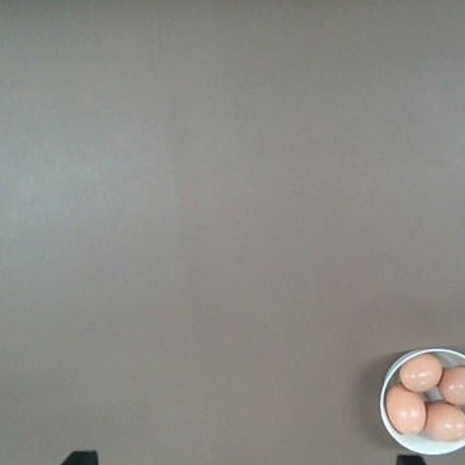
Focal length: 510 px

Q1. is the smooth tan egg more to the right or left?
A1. right

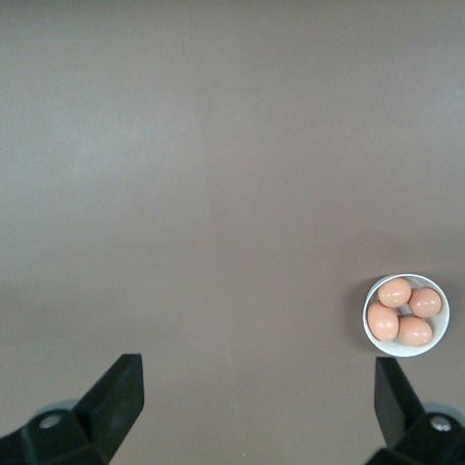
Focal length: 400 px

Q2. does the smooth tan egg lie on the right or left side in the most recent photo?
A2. right

